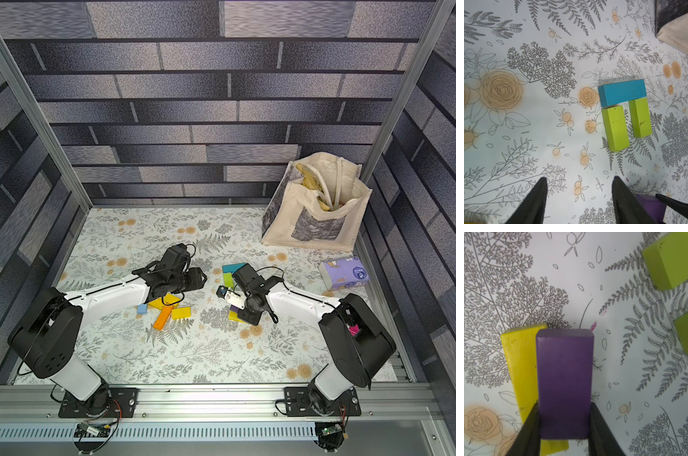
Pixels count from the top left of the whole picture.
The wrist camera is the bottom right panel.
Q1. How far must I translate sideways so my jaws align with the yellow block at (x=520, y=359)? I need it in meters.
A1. 0.027 left

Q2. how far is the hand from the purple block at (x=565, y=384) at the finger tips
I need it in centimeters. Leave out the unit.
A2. 2.9

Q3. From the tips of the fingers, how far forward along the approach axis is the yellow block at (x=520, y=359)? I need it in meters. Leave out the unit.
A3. 0.009

